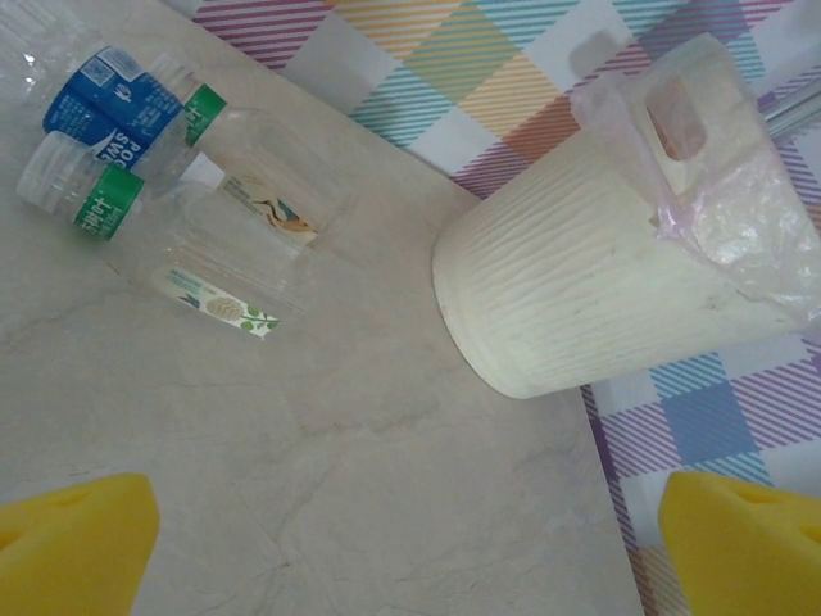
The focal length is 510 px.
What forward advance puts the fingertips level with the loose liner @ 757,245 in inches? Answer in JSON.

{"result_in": 10.0}

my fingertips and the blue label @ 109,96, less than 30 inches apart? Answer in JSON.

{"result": true}

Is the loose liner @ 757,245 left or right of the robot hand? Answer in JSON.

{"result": "right"}

